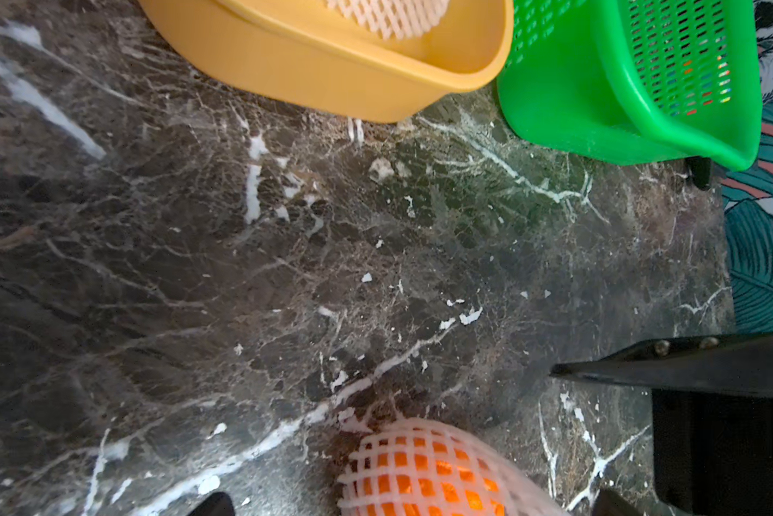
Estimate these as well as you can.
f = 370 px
(1) Moving the green basket at (630, 77) away from the photo's centre by pushing: which side is the pusher on, right or left? Format: JSON
Solution: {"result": "left"}
(2) If the robot shifts sideways to the camera's right, does it go toward or away from the green basket at (630, 77)? Format: JSON
Solution: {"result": "toward"}
